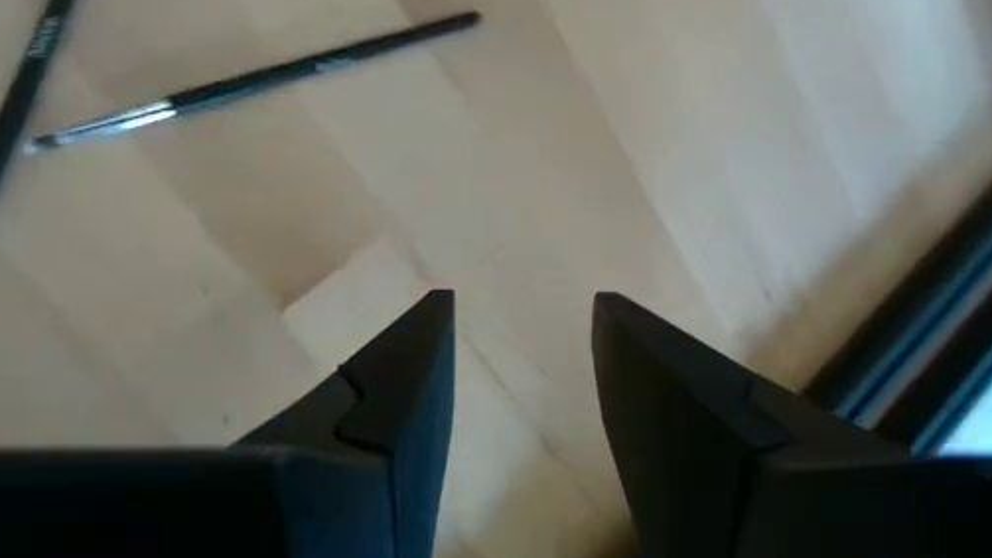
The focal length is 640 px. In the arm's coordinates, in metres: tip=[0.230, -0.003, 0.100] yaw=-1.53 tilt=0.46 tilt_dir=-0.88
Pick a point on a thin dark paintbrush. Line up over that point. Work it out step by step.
Thin dark paintbrush: pixel (247, 85)
Where the gripper would land: (374, 236)
Gap right in the picture ≈ -0.040 m
Gap up in the picture ≈ 0.049 m
Picture right, in the arm's axes = (cos(yaw), sin(yaw)) = (cos(-1.53), sin(-1.53)) = (0.041, -0.999)
Picture up, in the arm's axes = (-sin(yaw), cos(yaw)) = (0.999, 0.041)
Move = gap right · picture right + gap up · picture up = -0.040 · (0.041, -0.999) + 0.049 · (0.999, 0.041) = (0.047, 0.042) m
New position = tip + move = (0.230, -0.003) + (0.047, 0.042) = (0.277, 0.039) m
Distance to move = √(0.047² + 0.042²) = 0.063 m
Lined up before the move (within 0.02 m)? 0.063 ≥ 0.02, so no
